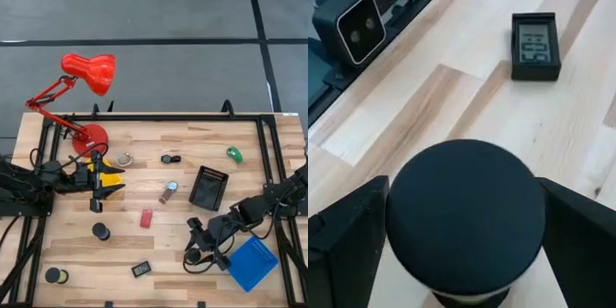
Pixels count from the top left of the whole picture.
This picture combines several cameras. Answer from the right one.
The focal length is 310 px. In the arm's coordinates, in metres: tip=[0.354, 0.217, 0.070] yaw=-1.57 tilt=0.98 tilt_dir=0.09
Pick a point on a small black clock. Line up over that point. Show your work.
Small black clock: pixel (536, 45)
Where the gripper would land: (461, 188)
Gap right in the image: about 0.062 m
Gap up in the image: about 0.150 m
Image right, in the arm's axes = (cos(yaw), sin(yaw)) = (cos(-1.57), sin(-1.57)) = (0.001, -1.000)
Image up, in the arm's axes = (-sin(yaw), cos(yaw)) = (1.000, 0.001)
Move = gap right * image right + gap up * image up = 0.062 * (0.001, -1.000) + 0.150 * (1.000, 0.001) = (0.150, -0.062) m
New position = tip + move = (0.354, 0.217) + (0.150, -0.062) = (0.504, 0.155) m
Distance to move = sqrt(0.150^2 + (-0.062)^2) = 0.162 m
Lined up to begin with (within 0.02 m)? 0.162 >= 0.02, so no
